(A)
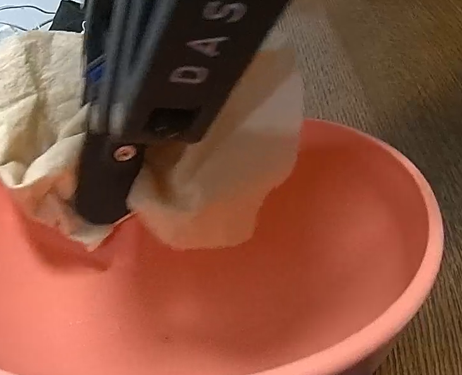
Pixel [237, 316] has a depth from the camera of 15 cm.
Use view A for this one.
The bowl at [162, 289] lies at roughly 16 cm from the camera.
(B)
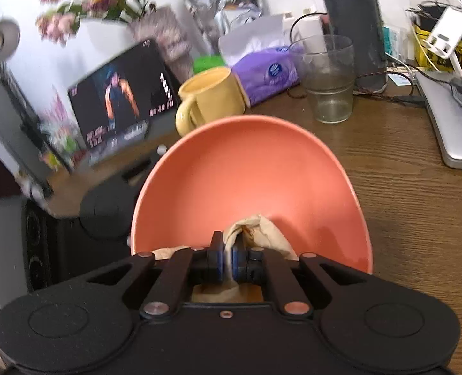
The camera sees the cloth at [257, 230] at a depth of 13 cm.
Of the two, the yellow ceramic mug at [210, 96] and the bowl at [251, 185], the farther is the yellow ceramic mug.
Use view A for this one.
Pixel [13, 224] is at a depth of 15 cm.
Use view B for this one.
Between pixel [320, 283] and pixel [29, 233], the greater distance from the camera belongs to pixel [29, 233].
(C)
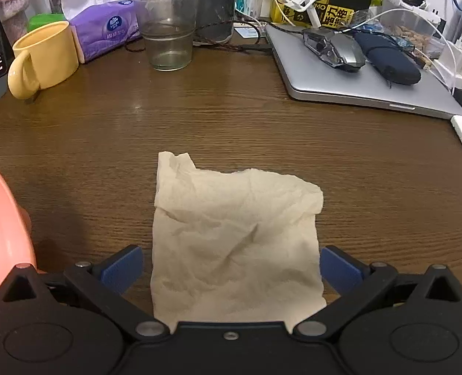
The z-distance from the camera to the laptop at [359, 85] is 31 cm.
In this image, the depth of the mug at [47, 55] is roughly 29 cm.
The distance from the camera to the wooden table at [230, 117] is 28 cm.
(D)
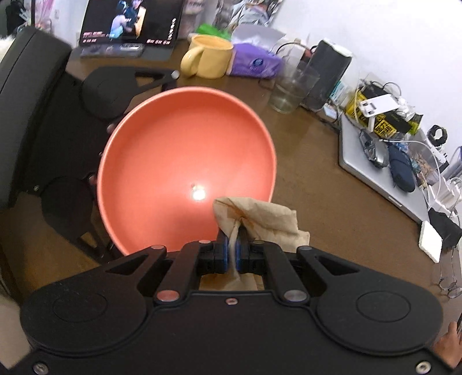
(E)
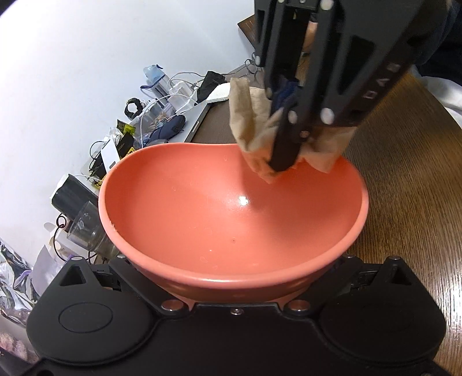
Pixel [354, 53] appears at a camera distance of 6 cm.
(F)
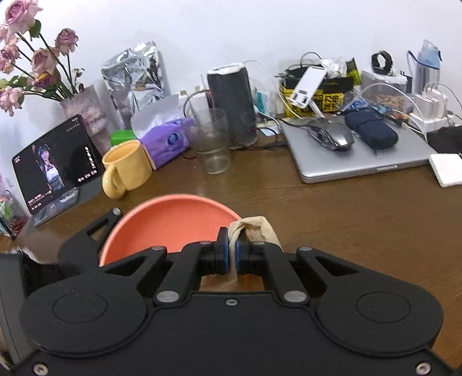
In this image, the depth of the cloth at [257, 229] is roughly 13 cm.
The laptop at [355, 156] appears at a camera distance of 34 cm.
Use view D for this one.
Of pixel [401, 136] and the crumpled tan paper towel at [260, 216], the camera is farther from pixel [401, 136].
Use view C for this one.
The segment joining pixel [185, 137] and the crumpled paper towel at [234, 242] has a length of 13 cm.
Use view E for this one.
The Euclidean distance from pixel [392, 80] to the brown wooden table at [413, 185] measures 11 cm.
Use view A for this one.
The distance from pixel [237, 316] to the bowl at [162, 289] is 3 cm.
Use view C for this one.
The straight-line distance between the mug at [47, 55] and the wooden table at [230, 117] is 28 cm.
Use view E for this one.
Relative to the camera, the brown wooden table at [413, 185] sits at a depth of 13 cm.
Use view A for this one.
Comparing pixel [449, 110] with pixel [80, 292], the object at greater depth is pixel [449, 110].
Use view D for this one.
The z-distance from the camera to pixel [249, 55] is 44 cm.
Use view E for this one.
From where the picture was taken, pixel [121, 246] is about 7 cm away.
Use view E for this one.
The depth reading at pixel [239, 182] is 17 cm.
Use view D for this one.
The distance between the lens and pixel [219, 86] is 43 cm.
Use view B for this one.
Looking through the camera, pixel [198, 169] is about 15 cm away.
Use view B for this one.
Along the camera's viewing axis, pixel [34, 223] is 10 cm out.
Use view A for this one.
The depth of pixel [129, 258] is 17 cm.
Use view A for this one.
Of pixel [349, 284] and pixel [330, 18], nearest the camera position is pixel [349, 284].
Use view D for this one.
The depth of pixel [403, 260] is 29 cm.
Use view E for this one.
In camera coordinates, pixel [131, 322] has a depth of 5 cm.
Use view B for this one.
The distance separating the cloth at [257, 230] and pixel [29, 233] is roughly 12 cm.
